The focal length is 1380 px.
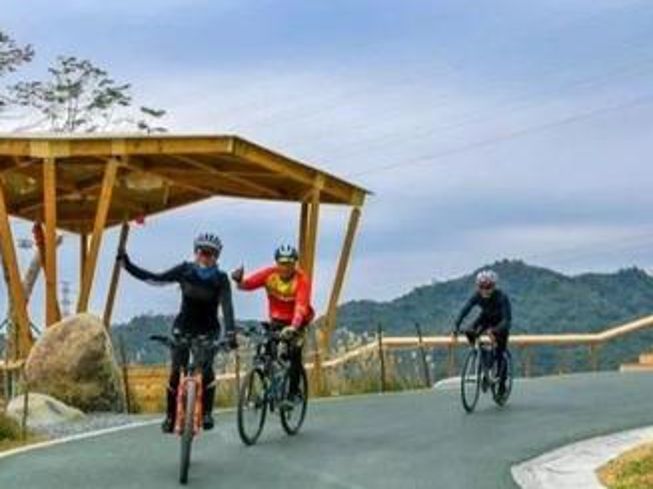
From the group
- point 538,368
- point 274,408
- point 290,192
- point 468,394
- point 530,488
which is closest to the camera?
point 530,488

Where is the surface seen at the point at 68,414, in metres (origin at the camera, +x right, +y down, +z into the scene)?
(-3.34, 2.20, 18.03)

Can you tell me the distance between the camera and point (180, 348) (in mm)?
12065

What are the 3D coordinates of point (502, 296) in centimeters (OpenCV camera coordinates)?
(223, 66, 1760)

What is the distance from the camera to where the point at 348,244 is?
29.6 metres

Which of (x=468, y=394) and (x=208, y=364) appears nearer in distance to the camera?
(x=208, y=364)

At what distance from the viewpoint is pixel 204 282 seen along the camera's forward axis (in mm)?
12347

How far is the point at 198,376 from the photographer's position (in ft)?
38.5

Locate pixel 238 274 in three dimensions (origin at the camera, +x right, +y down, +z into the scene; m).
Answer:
(-0.85, 0.29, 13.37)

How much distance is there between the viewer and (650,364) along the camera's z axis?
30714mm

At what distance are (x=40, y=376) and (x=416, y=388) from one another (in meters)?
8.52

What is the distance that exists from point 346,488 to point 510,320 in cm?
718

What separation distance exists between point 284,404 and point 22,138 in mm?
10907

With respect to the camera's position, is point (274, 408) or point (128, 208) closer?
point (274, 408)

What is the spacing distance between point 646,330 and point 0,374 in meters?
16.7

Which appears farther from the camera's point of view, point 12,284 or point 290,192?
point 290,192

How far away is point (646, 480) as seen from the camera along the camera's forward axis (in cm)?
1058

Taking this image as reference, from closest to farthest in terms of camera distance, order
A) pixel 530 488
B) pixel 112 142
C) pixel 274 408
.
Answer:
pixel 530 488 → pixel 274 408 → pixel 112 142

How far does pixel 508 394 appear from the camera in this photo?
60.5 feet

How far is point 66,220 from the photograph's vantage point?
116 ft

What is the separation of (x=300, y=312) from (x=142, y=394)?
914cm

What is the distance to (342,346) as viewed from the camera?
28118mm

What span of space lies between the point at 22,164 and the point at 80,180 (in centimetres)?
402
